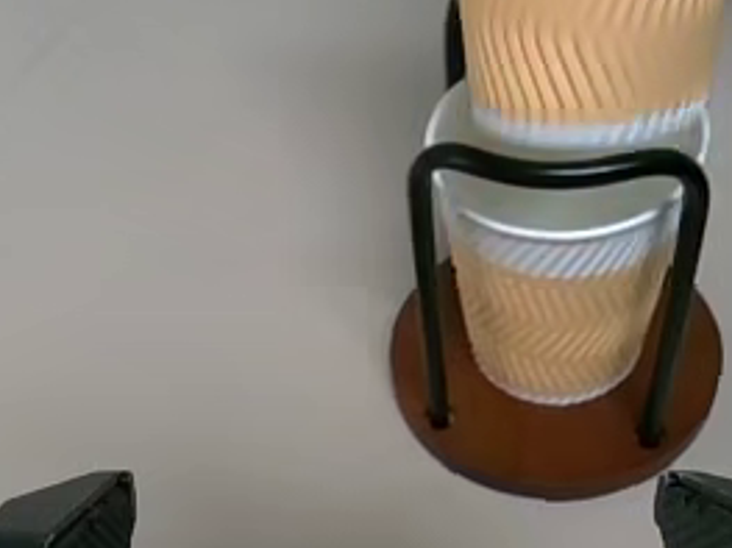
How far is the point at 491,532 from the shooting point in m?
0.333

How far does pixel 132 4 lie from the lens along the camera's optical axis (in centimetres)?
52.9

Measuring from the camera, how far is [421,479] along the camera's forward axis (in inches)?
13.70

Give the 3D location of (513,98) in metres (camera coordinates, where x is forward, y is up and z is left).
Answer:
(0.259, 0.039, -0.033)

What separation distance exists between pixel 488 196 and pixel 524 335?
54 millimetres

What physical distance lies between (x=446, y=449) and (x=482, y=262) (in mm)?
72

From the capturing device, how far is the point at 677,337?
0.298 meters

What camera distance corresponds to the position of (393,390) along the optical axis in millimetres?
366

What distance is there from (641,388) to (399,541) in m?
0.089

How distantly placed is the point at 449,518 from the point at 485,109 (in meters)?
0.133

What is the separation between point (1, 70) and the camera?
0.509m

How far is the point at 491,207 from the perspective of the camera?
28.1cm

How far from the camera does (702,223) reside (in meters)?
0.266

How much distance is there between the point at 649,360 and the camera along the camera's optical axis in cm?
35.4

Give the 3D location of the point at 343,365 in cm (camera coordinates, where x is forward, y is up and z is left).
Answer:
(38.0, -3.2, 0.8)

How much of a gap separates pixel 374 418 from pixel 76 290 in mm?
131

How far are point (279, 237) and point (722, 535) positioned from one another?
1.105 ft

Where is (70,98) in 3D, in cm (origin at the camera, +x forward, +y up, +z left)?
(49.1, 7.7, 13.1)
